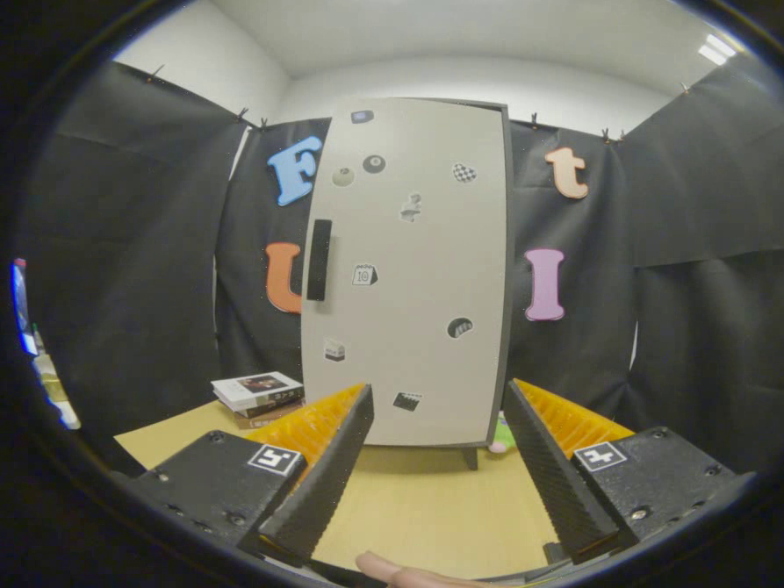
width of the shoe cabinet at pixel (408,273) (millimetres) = 368
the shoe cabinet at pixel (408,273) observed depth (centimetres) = 50.0
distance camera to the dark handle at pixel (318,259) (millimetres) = 480
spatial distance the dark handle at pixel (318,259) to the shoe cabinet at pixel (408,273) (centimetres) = 16.4
